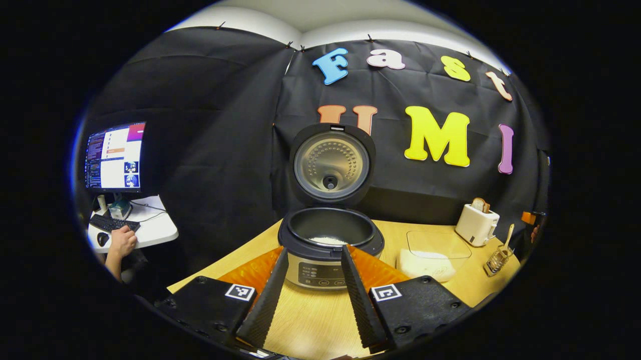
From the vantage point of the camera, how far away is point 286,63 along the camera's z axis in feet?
2.726

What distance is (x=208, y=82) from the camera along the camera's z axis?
1.695 feet

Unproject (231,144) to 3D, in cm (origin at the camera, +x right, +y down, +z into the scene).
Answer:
(-47.7, -22.7, 74.6)

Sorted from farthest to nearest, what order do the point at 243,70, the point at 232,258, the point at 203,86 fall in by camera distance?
the point at 243,70, the point at 203,86, the point at 232,258

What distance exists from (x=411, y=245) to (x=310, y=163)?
0.486 m

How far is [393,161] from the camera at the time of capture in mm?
660

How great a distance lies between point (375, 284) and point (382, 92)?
0.878 m

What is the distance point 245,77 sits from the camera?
67.4 cm

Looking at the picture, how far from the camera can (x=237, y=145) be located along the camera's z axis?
0.770 m

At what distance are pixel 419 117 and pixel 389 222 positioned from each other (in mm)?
591

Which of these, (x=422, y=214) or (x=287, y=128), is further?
(x=287, y=128)

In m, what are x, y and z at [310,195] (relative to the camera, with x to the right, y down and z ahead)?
(-0.025, 0.043, 0.435)

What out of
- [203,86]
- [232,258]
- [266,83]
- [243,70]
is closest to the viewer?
[232,258]

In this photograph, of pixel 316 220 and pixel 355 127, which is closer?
pixel 355 127

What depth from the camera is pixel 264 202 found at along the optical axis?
3.031 feet

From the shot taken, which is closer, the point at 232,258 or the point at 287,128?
the point at 232,258

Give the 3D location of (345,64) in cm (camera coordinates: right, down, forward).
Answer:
(15.8, -81.1, 70.5)

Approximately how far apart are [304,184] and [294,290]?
31.5 centimetres

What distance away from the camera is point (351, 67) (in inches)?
27.39

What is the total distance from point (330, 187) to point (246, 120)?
69.5cm

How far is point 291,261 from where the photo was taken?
242 mm

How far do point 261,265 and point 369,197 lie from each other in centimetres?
68.5

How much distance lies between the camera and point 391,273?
8.6 centimetres
